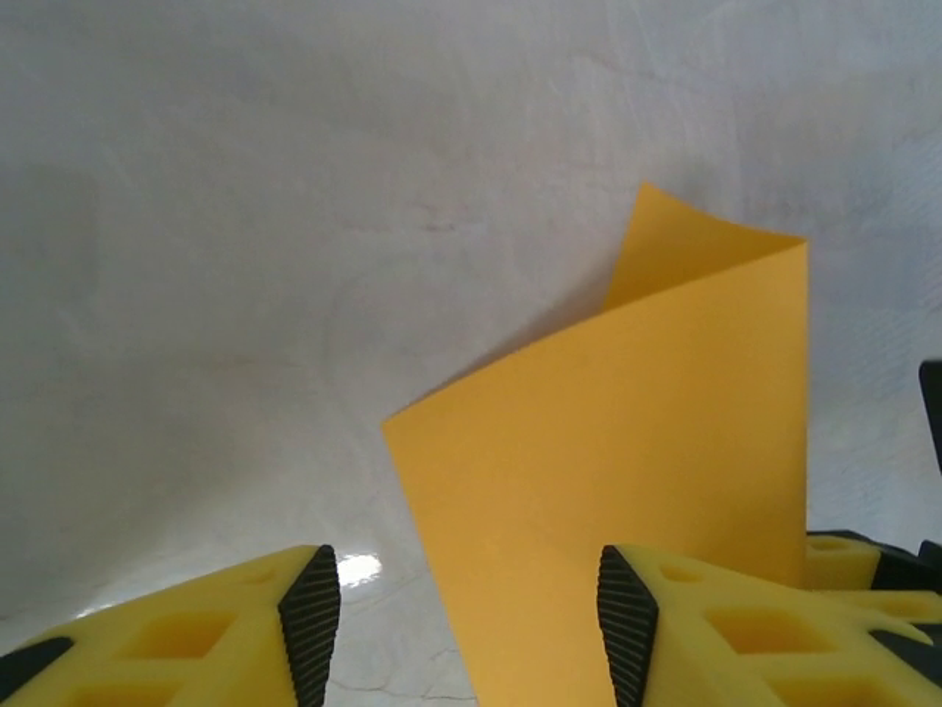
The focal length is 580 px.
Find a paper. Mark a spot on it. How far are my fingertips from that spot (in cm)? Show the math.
Where the fingertips would meet: pixel (467, 574), depth ≈ 9.3 cm
Paper: pixel (645, 426), depth ≈ 15.9 cm
Forward = object depth − fingertip depth = 15.9 − 9.3 = 6.6 cm
Right of the fingertips ≈ 4.9 cm
Down from the fingertips ≈ -1.6 cm
Straight-line distance = √(forward² + right² + down²) = √(6.6² + 4.9² + (-1.6)²) = 8.4 cm
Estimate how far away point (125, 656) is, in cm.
6.0
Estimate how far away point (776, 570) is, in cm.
16.4
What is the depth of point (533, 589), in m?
0.154
